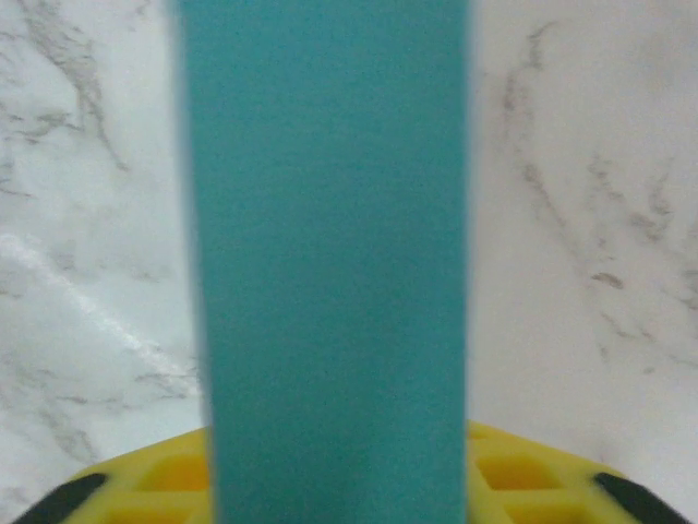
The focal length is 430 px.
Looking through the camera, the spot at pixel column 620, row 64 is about 172 mm away.
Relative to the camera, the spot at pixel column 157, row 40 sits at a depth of 158 mm.
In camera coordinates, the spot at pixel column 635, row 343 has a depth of 192 mm.
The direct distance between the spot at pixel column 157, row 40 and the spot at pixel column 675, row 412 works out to 274 mm.
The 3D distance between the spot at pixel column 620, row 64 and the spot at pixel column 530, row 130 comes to 45 mm.
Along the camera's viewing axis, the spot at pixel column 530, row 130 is 174 mm out.
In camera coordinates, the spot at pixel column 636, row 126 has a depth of 177 mm.
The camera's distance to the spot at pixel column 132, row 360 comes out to 176 mm.
